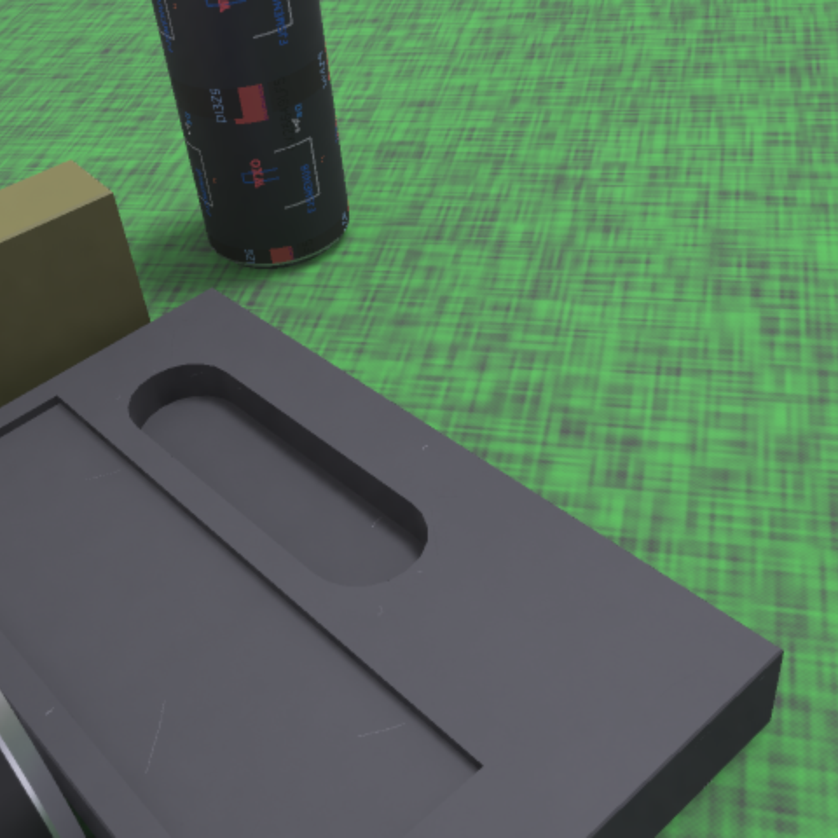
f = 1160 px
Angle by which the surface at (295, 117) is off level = 90 deg
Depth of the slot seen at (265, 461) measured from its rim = 1.2 centimetres
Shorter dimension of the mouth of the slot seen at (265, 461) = 3.1 centimetres
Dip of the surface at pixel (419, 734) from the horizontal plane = 1 deg
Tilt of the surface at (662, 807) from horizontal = 90 deg
